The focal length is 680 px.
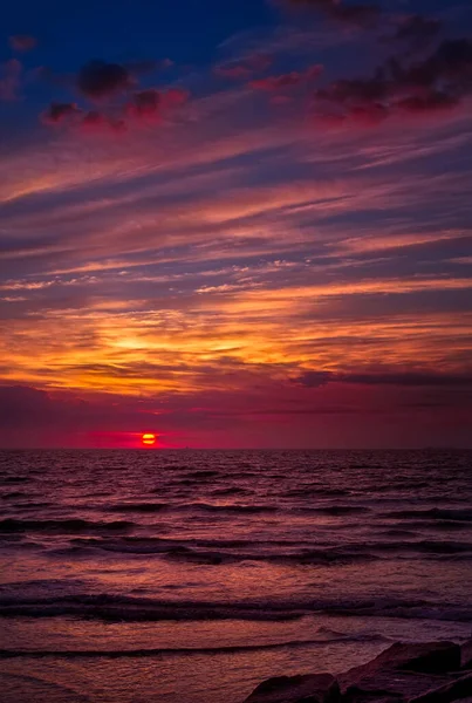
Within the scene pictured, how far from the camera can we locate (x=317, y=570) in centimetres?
1733

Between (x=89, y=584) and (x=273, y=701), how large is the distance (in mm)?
9280

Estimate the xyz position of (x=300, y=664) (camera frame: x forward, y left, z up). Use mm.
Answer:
(9445, -888, -4321)

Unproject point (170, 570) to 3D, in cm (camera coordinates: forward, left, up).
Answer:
(1738, 166, -554)

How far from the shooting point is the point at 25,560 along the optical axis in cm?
1861

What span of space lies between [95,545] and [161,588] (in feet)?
25.7

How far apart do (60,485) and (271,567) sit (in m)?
39.5

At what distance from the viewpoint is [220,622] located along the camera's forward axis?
11961 mm

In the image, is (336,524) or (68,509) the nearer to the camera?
(336,524)

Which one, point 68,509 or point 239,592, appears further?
point 68,509

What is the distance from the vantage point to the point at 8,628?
11.4 metres

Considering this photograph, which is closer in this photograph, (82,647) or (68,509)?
(82,647)

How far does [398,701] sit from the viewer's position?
6664mm

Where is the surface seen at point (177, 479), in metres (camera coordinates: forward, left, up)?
(62.97, 5.38, -11.79)

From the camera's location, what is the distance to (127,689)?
8523mm

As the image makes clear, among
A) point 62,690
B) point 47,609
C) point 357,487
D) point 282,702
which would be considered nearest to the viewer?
point 282,702

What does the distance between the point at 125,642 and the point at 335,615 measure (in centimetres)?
394

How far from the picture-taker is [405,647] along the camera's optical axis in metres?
8.51

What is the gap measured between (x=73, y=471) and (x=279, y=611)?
2669 inches

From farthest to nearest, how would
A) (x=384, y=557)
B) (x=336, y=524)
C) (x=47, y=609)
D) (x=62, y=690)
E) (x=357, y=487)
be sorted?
(x=357, y=487)
(x=336, y=524)
(x=384, y=557)
(x=47, y=609)
(x=62, y=690)

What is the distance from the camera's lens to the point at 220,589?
14766 mm

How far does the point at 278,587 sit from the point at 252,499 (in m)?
26.8

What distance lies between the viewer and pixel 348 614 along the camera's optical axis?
12539mm
